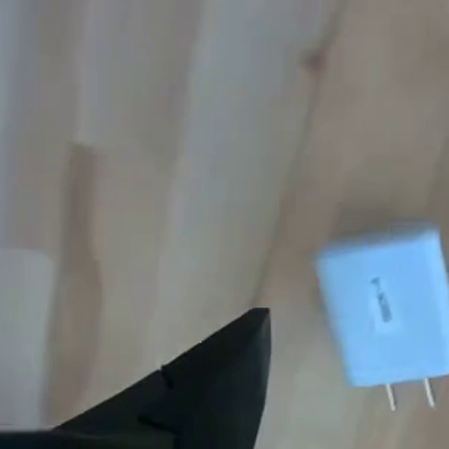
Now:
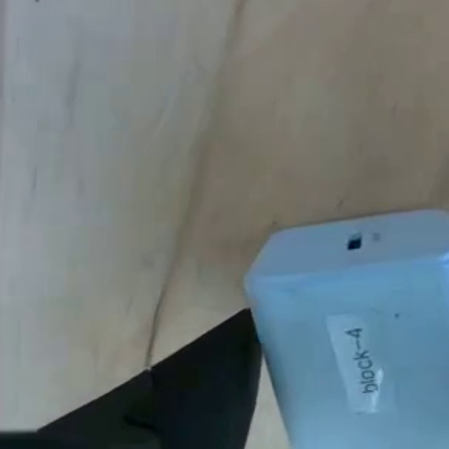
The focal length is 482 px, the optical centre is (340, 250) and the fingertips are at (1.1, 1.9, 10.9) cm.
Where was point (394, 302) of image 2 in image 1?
[398, 266]
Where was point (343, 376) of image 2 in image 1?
[371, 308]
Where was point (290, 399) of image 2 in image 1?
[341, 330]
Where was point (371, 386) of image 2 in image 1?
[388, 315]
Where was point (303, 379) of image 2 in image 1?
[348, 315]
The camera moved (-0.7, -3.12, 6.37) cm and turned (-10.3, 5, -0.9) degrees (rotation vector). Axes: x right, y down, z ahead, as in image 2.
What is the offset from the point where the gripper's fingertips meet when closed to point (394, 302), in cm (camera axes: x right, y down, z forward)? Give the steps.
In image 1: (398, 266)
Lens distortion: small
With the camera's turn undone = (398, 266) rotated by (10.3, -5, 0.9) degrees = (356, 180)
Shift in y = 180 - 302 = -122 px
Pixels from centre = 180 - 250 = -70 px
Depth = (focal length * move down - pixels from centre * move ahead) / shift = (482 * (-3.12) - (-70) * 6.37) / (-122) = (-1503.84 - (-445.9)) / (-122) = -1057.94 / (-122) = 8.7 cm
Right of the camera = (x - centre x) * depth / focal length = (394 - 340) * 8.7 / 482 = 1.0 cm
Down from the camera = (y - centre y) * depth / focal length = (302 - 250) * 8.7 / 482 = 0.9 cm
Offset = (right, down, depth) - fingertips = (1.0, 0.9, 8.7) - (1.1, 1.9, 10.9) = (-0.1, -1.0, -2.2) cm
Would closing now pinch that exact spot? maybe
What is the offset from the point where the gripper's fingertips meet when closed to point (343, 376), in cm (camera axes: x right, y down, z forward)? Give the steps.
In image 1: (371, 308)
Lens distortion: small
With the camera's turn undone = (371, 308) rotated by (10.3, -5, 0.9) degrees = (328, 221)
Shift in y = 221 - 376 = -155 px
Pixels from centre = 221 - 250 = -29 px
Depth = (focal length * move down - pixels from centre * move ahead) / shift = (482 * (-3.12) - (-29) * 6.37) / (-155) = (-1503.84 - (-184.73)) / (-155) = -1319.11 / (-155) = 8.5 cm
Right of the camera = (x - centre x) * depth / focal length = (343 - 340) * 8.5 / 482 = 0.1 cm
Down from the camera = (y - centre y) * depth / focal length = (376 - 250) * 8.5 / 482 = 2.2 cm
Offset = (right, down, depth) - fingertips = (0.1, 2.2, 8.5) - (1.1, 1.9, 10.9) = (-1.0, 0.3, -2.4) cm
Would closing now pinch that exact spot? yes
